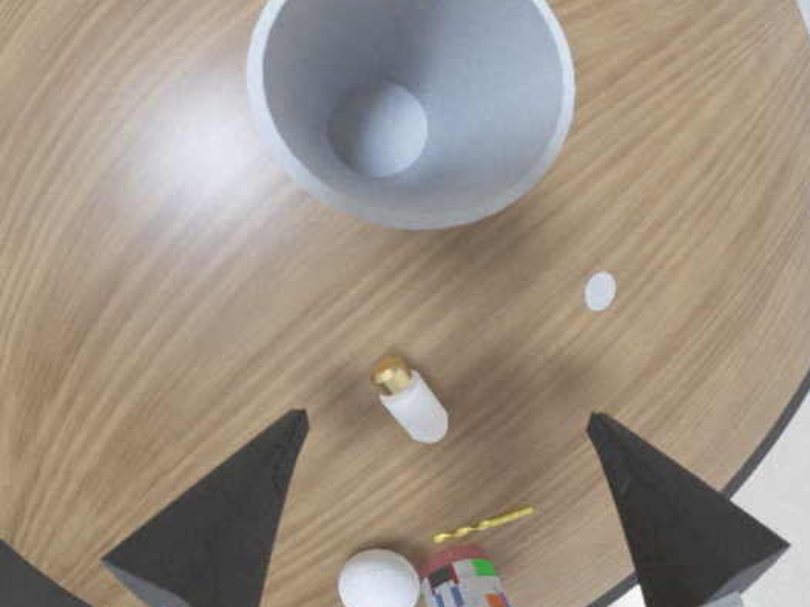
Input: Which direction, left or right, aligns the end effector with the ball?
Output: Pretty sure it's left.
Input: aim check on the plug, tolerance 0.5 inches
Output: nope
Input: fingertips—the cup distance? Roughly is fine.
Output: About 5 inches straight-line.
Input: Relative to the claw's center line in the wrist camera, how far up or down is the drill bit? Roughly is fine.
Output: You need 6 inches down.
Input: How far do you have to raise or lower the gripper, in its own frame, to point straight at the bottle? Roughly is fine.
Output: 7 inches down in the tool frame.
